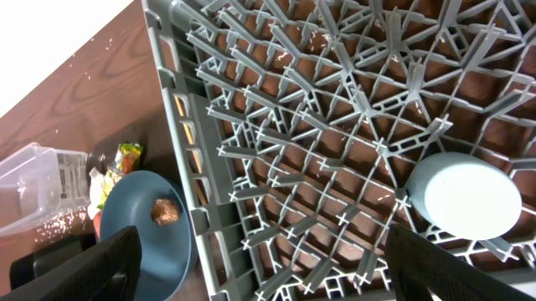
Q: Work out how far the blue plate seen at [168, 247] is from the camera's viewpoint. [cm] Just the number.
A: 44.7
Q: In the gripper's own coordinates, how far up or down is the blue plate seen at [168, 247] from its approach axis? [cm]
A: 26.2 down
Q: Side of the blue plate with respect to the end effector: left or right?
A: left
